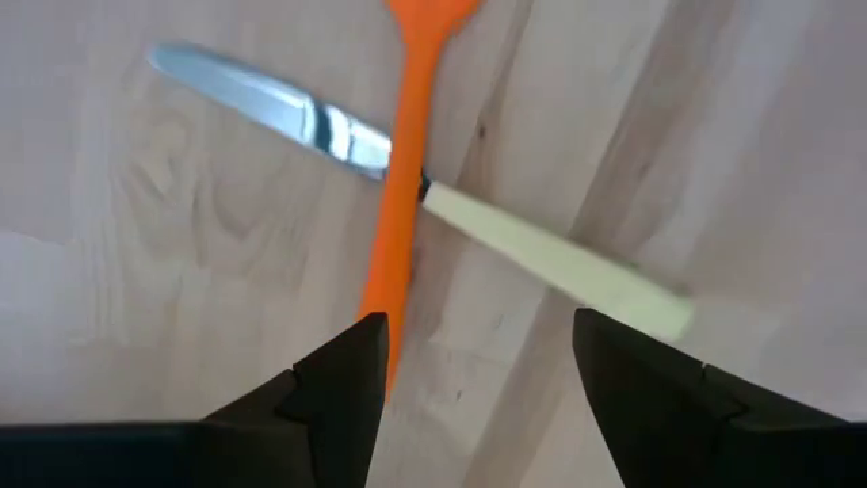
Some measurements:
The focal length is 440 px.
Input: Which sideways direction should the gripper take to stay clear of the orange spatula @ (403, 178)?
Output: Right
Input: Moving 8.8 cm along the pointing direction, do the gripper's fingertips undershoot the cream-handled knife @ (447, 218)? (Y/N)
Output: N
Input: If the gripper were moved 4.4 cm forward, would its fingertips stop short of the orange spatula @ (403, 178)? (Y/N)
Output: Y
